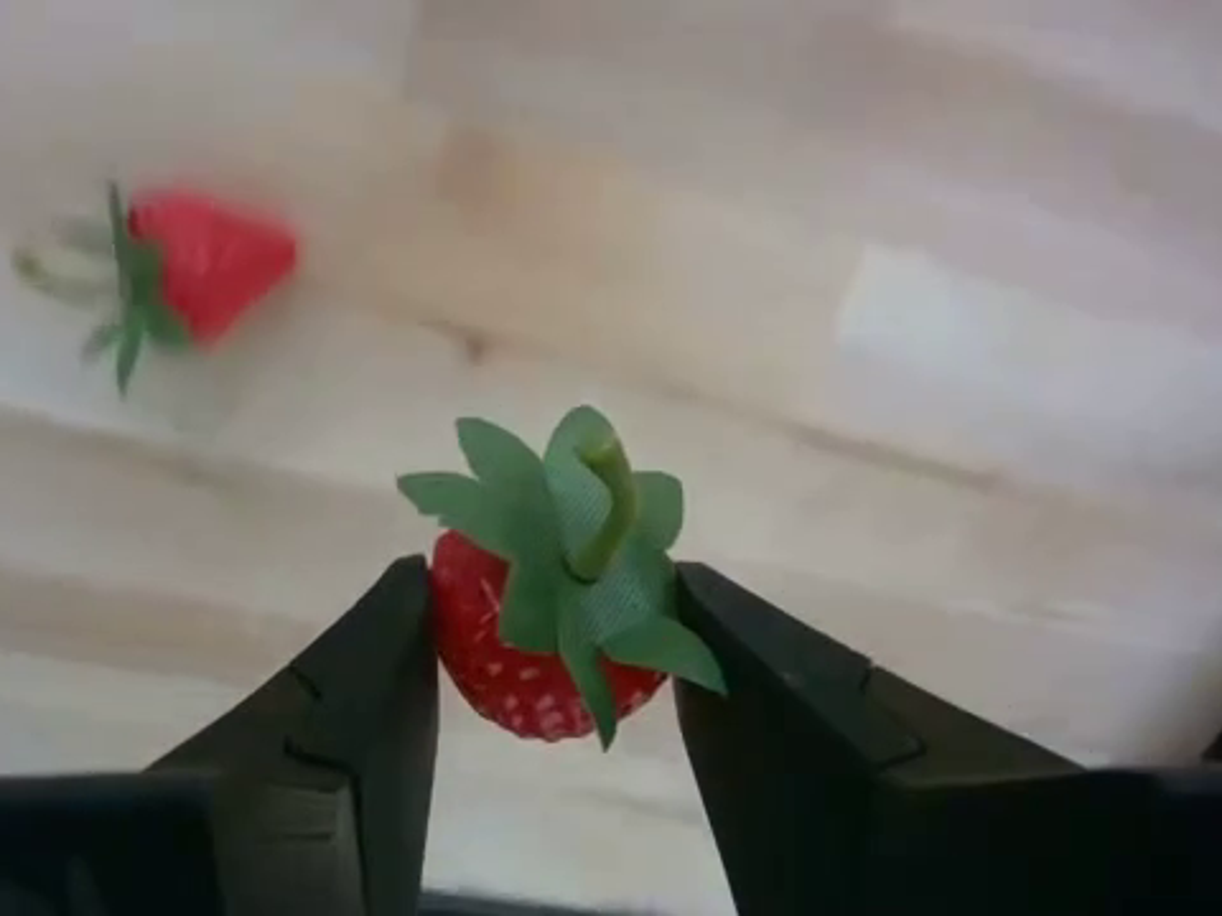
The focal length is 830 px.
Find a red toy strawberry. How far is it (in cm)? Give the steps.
Position in the image: (563, 639)
Edge pixels: (532, 454), (597, 731)
Span in pixels = √((597 - 532)² + (731 - 454)²) = 285 px
Real span ≈ 3.1 cm
Distance from the camera = focal length × real span / span in pixels = 830 × 3.1 / 285 = 9.0 cm
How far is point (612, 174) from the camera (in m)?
0.185
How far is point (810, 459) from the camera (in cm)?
21.7
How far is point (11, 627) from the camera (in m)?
0.226
